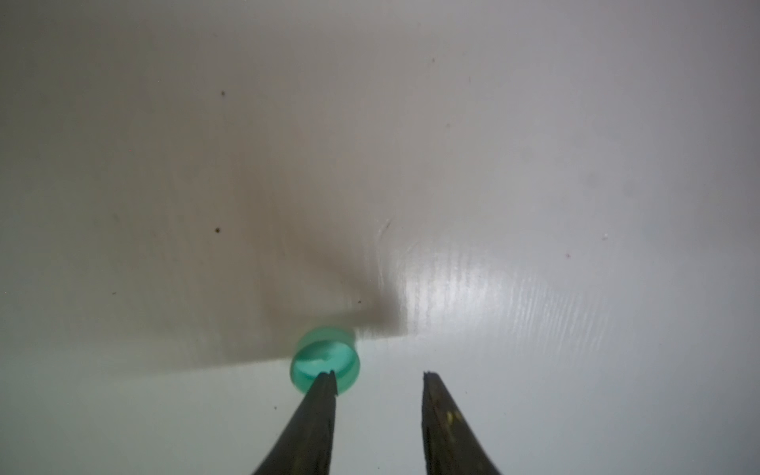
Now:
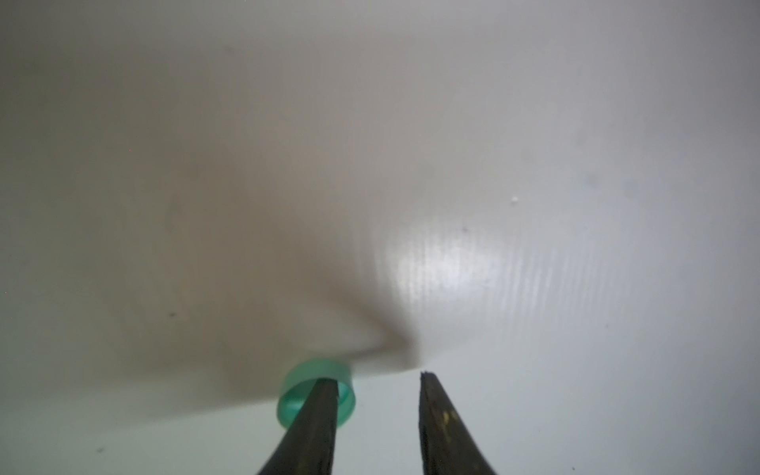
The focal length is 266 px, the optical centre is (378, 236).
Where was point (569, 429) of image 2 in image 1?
[618, 435]
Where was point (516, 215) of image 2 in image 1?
[601, 245]
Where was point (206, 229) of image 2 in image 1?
[392, 239]
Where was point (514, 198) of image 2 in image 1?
[601, 232]
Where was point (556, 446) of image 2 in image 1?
[606, 451]
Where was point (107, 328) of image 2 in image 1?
[307, 307]
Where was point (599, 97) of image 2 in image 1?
[668, 164]
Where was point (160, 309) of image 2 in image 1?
[346, 295]
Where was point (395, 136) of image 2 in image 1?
[529, 183]
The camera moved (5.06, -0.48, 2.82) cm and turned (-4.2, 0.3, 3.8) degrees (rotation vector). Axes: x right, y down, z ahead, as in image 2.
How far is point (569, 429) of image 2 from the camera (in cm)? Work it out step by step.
In image 1: (618, 435)
Lens distortion: small, but non-square pixels can throw off triangulation
Depth ≈ 14.2 cm
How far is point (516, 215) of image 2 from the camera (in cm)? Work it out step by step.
In image 1: (601, 245)
Lens distortion: small
Without the rotation = (601, 245) rotated by (4.2, -0.3, -3.8) degrees = (599, 211)
Shift in x = 599 - 516 = 83 px
Pixels from centre = 599 - 378 = 221 px
Depth = (focal length * move right - pixels from centre * move ahead) / shift = (266 * 5.06 - 221 * 2.82) / 83 = (1345.96 - 623.22) / 83 = 722.74 / 83 = 8.7 cm
